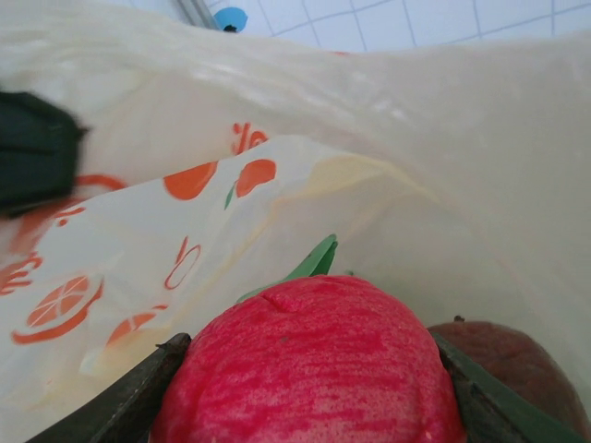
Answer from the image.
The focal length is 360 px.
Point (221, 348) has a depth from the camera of 0.074 m.
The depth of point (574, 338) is 0.184 m.
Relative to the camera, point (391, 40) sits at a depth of 0.485 m.
